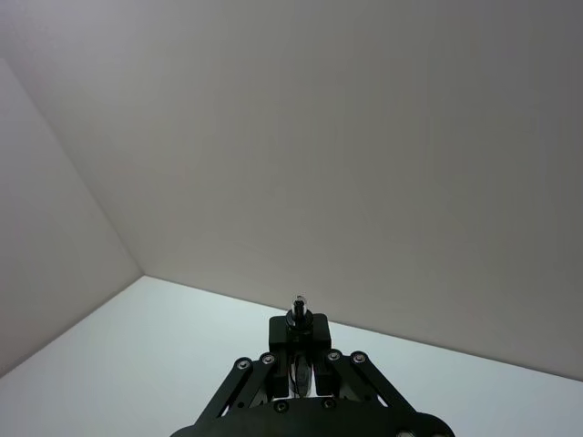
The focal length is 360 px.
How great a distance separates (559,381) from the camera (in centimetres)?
32.9

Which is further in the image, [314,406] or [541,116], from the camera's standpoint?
[541,116]

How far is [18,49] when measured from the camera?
645 millimetres

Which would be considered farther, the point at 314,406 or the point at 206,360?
the point at 206,360

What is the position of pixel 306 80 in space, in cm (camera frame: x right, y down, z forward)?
(1.5, -12.6, 32.7)

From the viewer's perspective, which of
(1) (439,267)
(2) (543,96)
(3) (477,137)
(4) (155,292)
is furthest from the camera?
(4) (155,292)

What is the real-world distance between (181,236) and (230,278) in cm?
12.0

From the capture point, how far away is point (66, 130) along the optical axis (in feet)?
2.337

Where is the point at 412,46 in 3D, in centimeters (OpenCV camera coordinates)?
(8.8, -12.4, 25.8)

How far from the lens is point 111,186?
0.723m

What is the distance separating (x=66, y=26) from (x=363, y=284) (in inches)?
21.47

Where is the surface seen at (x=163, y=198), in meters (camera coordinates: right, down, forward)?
(-0.218, -0.034, 0.618)

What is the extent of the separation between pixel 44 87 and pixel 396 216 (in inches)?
27.37

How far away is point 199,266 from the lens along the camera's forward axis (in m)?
0.677

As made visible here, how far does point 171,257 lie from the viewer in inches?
28.99

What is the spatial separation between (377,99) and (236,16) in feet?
0.520

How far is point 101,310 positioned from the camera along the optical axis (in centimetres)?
83.2

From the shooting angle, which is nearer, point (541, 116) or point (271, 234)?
point (541, 116)

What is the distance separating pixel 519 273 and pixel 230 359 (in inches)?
16.03

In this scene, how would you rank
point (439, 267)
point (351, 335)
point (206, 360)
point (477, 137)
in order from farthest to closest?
point (206, 360) → point (351, 335) → point (439, 267) → point (477, 137)

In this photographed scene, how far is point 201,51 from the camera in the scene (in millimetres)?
385

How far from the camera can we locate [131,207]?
71.9 centimetres

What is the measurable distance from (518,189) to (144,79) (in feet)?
1.464
